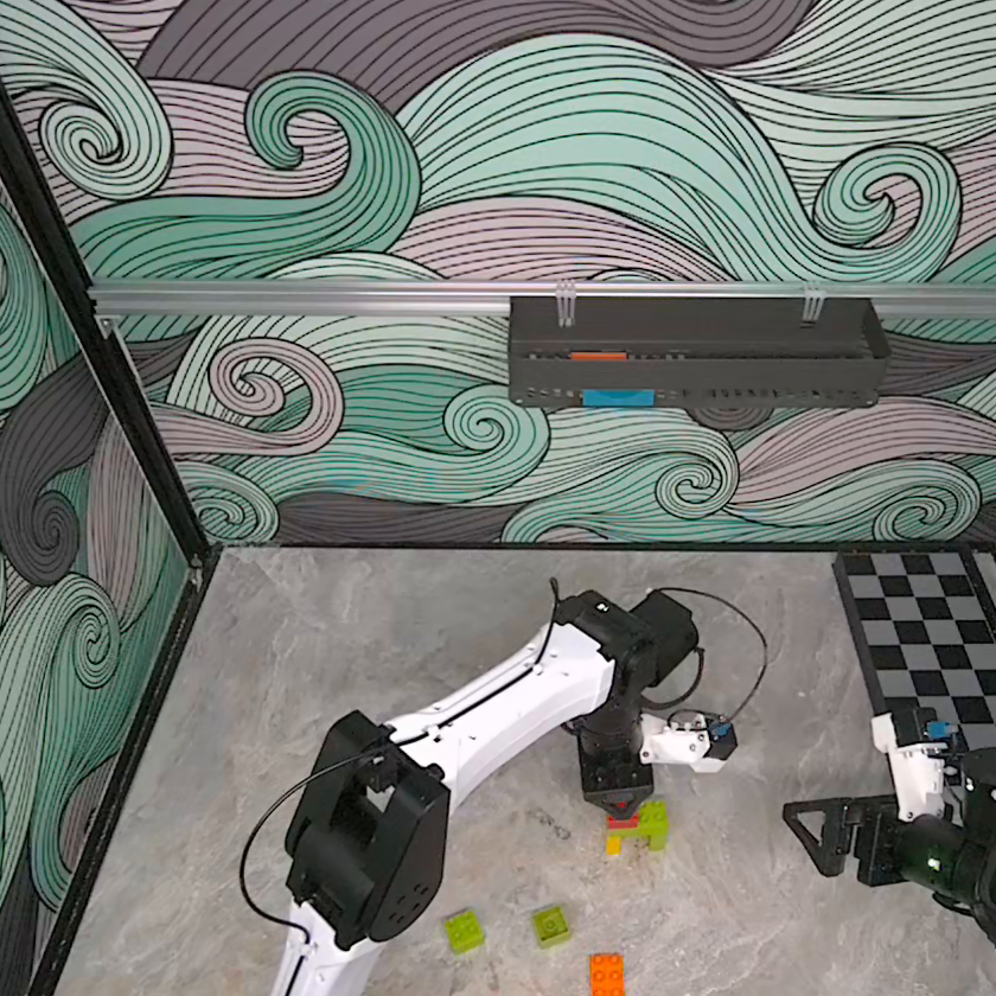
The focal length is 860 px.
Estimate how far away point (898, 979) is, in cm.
85.2
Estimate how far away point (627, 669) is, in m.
0.667
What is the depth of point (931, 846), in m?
0.683
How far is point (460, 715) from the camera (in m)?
0.570
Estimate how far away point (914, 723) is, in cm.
71.4
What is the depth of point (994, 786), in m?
0.614
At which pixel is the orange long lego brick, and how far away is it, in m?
(608, 979), 0.849 m
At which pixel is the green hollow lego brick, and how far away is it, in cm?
(553, 926), 87.0 cm
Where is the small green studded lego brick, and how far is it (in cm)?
(464, 931), 86.8 cm
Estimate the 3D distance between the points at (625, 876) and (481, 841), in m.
0.161
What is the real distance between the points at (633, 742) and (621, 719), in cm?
4.5
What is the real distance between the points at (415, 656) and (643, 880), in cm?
40.9
